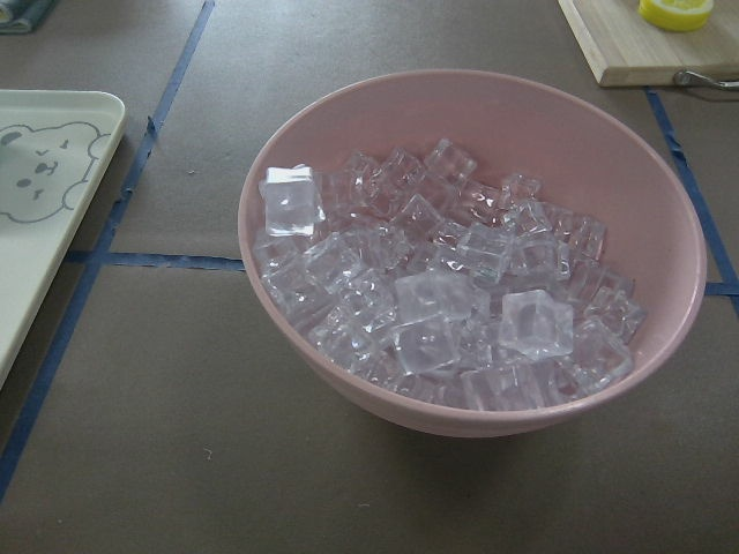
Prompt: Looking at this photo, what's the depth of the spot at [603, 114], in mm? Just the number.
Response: 282

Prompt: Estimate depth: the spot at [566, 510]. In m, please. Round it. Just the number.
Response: 0.25

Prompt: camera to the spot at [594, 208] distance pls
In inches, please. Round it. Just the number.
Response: 12

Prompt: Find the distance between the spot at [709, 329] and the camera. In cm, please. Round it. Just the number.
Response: 31

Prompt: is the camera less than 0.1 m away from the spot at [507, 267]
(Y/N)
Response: N

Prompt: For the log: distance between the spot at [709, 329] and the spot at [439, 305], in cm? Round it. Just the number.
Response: 19

